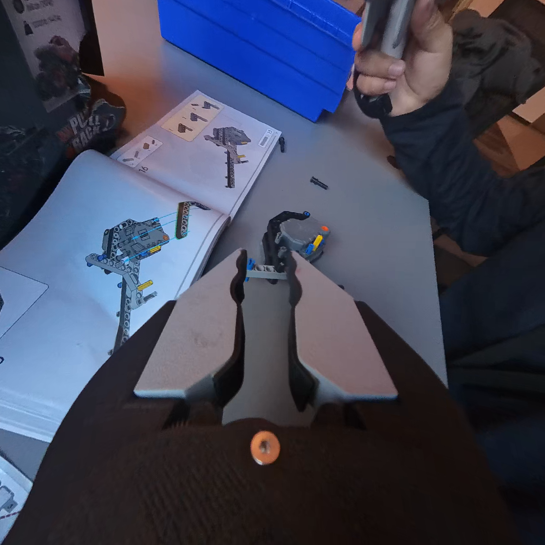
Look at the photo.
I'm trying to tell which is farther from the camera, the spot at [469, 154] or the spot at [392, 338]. the spot at [469, 154]
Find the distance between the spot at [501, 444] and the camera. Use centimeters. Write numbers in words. twenty-one centimetres
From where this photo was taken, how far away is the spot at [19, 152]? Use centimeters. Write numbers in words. fifteen centimetres
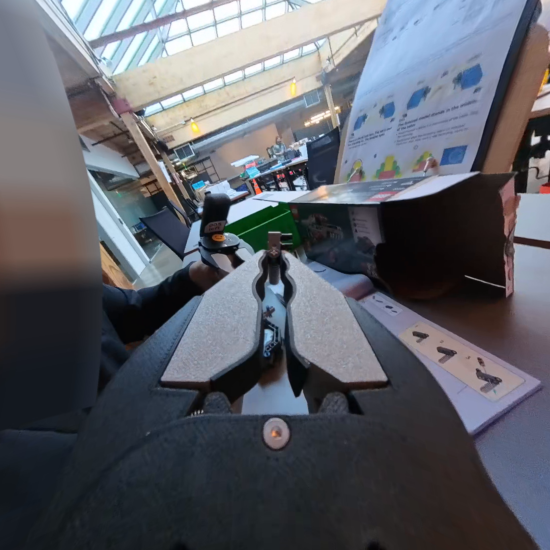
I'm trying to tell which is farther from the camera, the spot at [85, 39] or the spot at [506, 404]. the spot at [85, 39]
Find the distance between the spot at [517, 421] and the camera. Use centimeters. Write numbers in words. seventeen centimetres
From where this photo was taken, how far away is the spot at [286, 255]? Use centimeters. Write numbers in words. thirteen centimetres
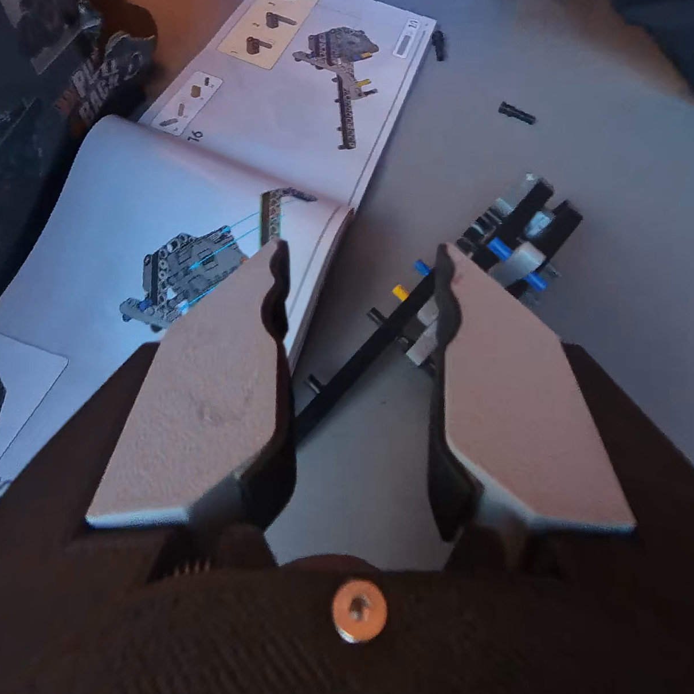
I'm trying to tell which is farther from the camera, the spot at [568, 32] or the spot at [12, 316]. the spot at [568, 32]
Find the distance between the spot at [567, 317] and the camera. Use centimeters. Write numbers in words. twenty-four centimetres
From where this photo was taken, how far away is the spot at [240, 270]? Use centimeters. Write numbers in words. twelve centimetres
